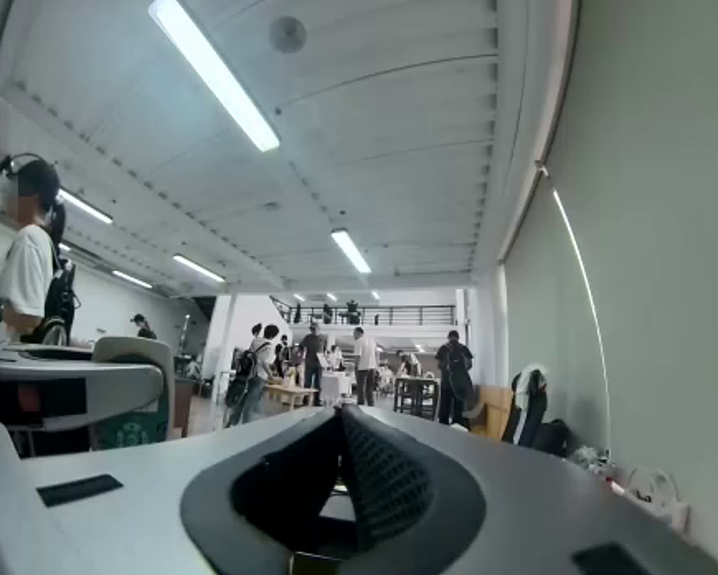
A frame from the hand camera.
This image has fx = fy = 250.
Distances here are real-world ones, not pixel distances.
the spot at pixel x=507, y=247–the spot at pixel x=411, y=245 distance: 1.55 m
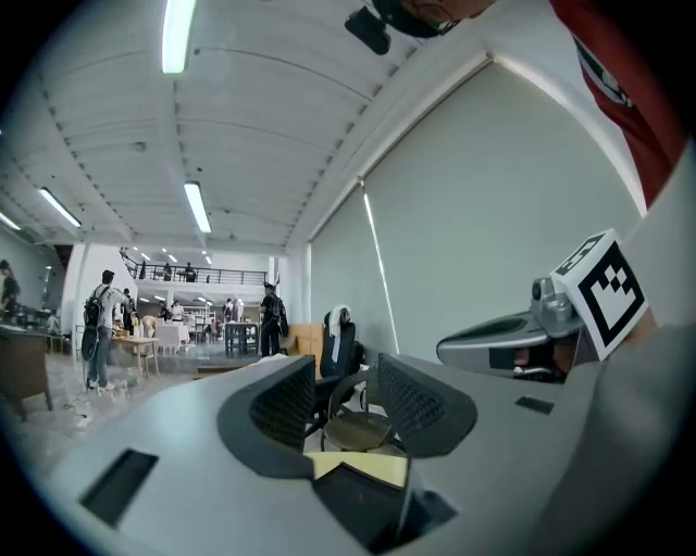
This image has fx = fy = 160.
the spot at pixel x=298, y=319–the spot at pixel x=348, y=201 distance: 2.56 m
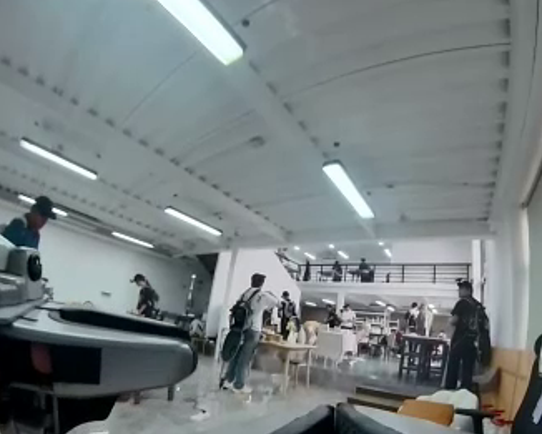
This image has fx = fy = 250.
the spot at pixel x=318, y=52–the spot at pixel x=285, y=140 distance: 1.18 m
